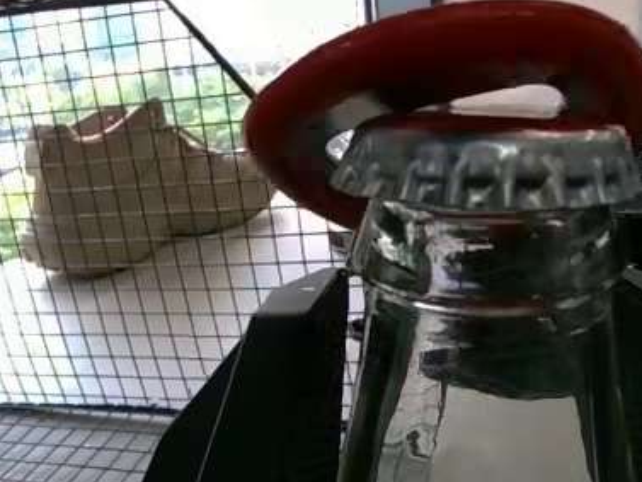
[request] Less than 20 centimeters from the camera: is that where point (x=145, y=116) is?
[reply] nope
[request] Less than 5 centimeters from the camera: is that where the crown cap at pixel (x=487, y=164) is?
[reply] nope
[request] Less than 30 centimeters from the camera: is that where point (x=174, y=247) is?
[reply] nope
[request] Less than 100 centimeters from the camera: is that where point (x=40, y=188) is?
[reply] yep
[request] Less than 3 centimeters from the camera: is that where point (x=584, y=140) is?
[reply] nope
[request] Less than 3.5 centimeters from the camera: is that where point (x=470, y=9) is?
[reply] nope
